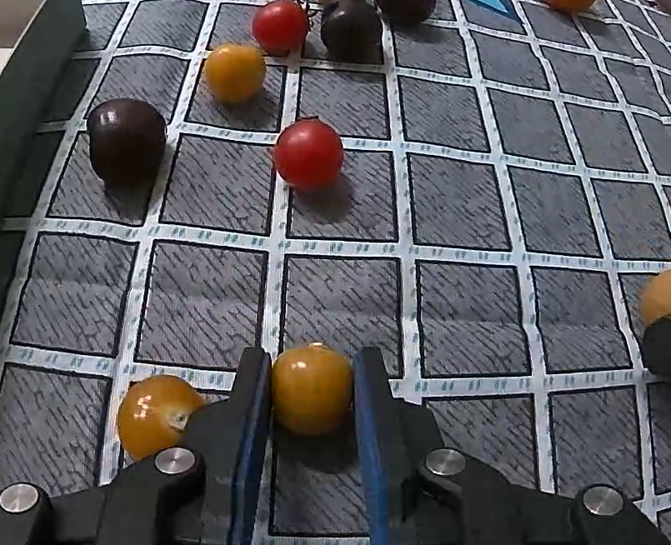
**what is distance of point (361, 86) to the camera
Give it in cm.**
19.1 cm

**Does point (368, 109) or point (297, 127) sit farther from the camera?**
point (368, 109)

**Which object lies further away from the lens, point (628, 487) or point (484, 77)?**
point (484, 77)

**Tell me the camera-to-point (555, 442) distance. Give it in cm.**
13.5 cm

